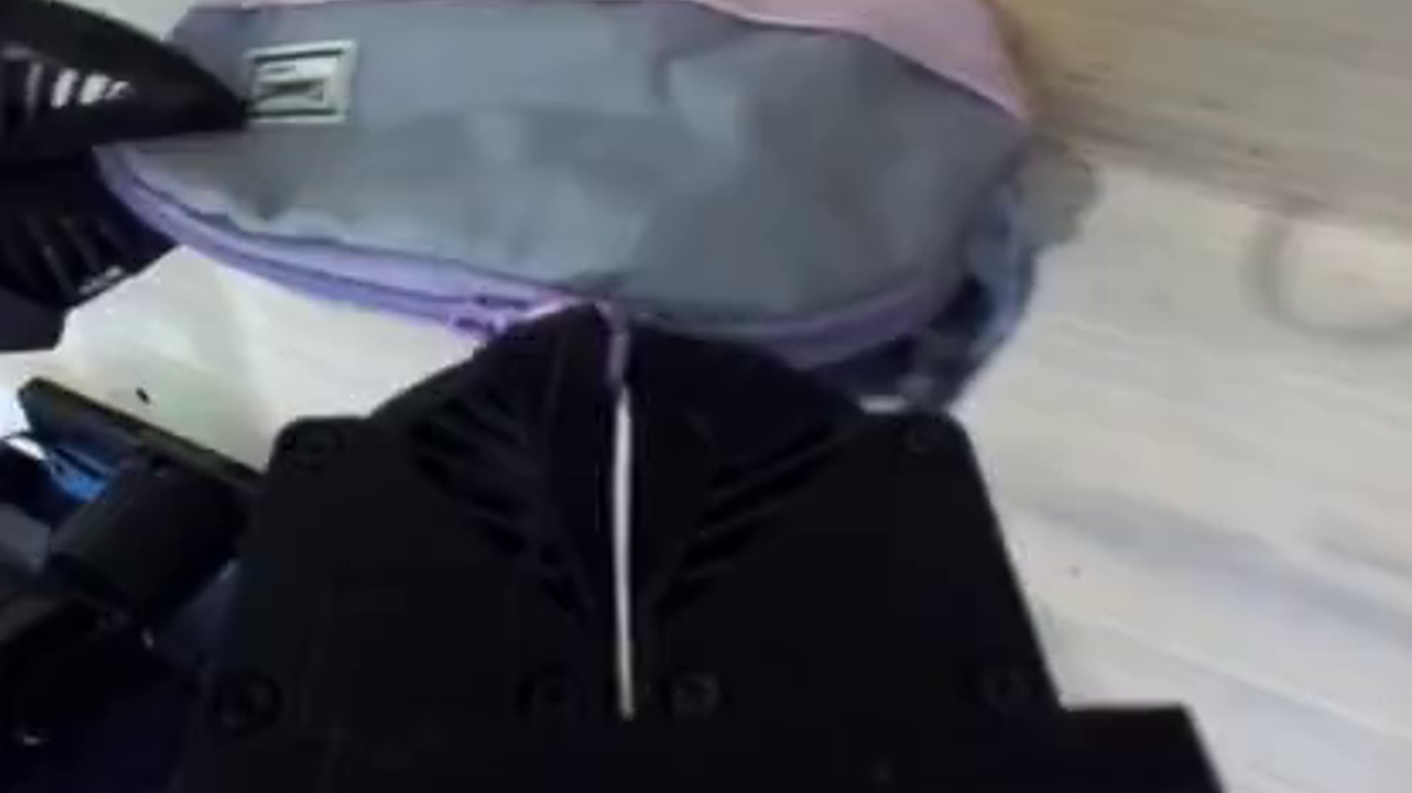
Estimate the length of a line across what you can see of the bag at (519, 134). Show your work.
Real span ≈ 17.7 cm
Endpoints: (240, 92), (1011, 208)
Span in the image = √((1011 - 240)² + (208 - 92)²) = 780 px
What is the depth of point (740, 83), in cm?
23.8
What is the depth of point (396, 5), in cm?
29.1
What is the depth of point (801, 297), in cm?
22.1
